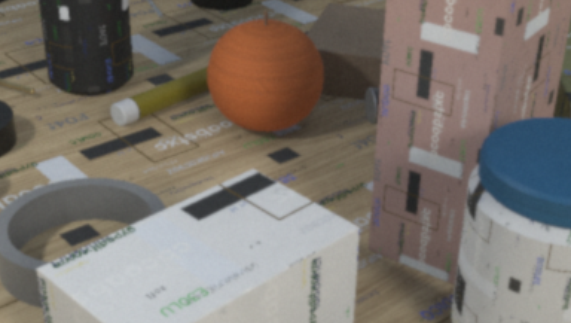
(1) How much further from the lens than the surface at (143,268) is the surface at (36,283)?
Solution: about 0.064 meters
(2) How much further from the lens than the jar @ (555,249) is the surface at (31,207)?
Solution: about 0.135 meters
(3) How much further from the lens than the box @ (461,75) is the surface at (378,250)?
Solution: about 0.078 meters
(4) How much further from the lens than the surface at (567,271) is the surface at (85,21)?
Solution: about 0.264 meters
